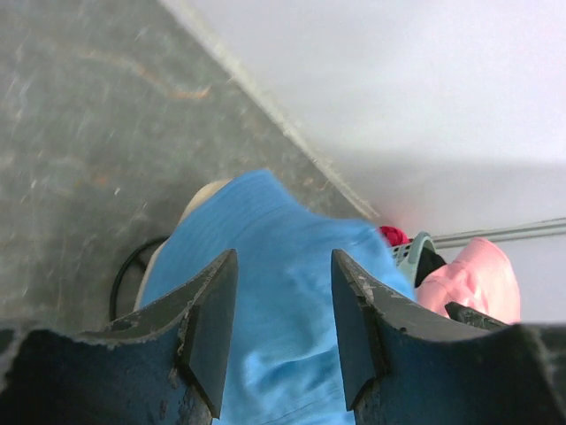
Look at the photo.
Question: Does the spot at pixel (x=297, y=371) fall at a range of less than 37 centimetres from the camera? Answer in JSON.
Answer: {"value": true}

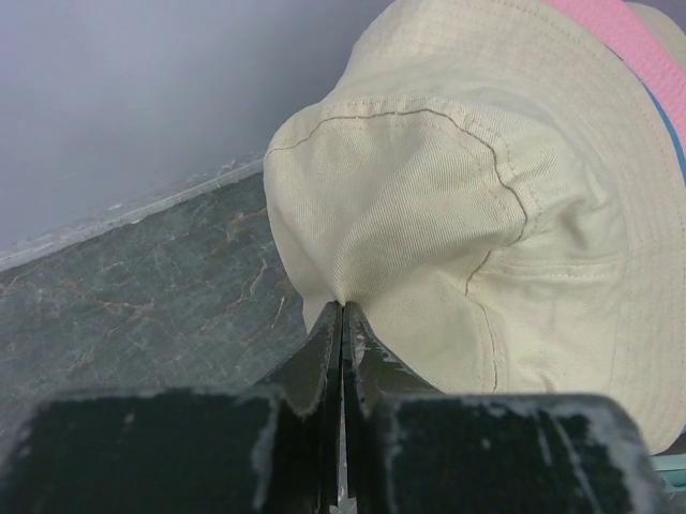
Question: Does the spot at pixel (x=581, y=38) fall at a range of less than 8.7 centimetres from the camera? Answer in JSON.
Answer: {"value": false}

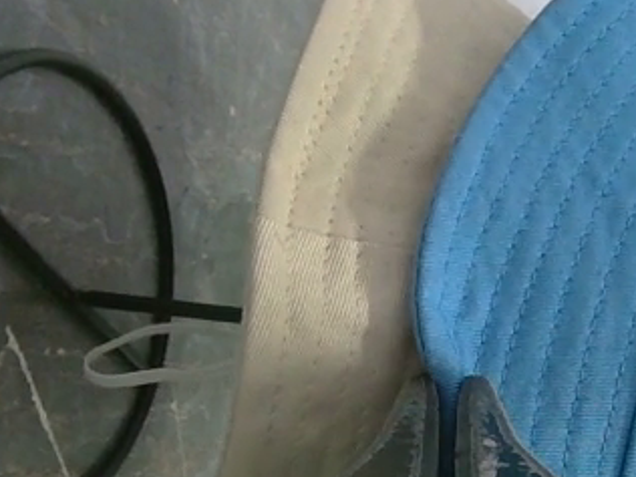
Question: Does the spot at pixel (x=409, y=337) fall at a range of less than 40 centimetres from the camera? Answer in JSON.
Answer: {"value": true}

